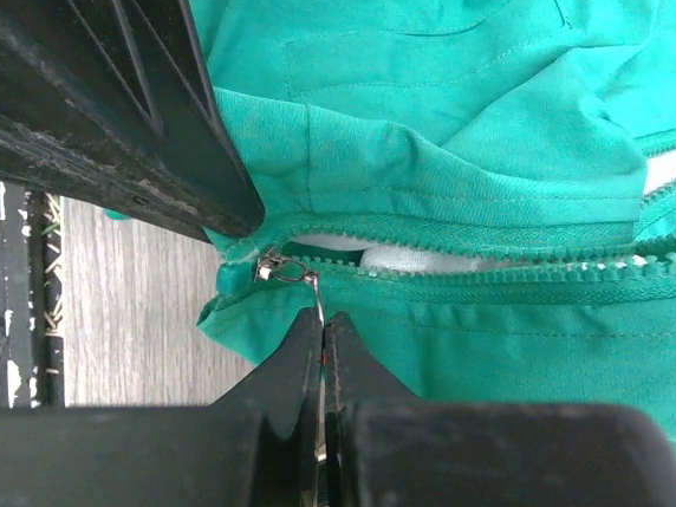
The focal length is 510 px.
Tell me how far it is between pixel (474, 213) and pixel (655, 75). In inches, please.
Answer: 5.4 inches.
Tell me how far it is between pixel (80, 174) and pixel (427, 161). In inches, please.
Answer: 3.3 inches.
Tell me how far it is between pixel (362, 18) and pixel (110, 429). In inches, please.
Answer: 7.9 inches.
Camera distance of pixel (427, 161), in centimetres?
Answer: 13.7 centimetres.
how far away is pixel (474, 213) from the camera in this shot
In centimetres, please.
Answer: 13.7 centimetres.
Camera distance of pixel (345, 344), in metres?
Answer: 0.112 metres.
